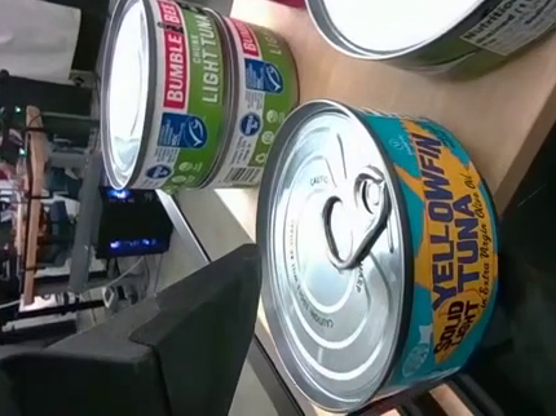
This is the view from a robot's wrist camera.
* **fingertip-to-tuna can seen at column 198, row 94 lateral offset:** 6.5cm left
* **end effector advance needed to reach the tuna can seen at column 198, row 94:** 6.6cm
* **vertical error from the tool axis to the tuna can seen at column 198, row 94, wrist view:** 3.4cm up
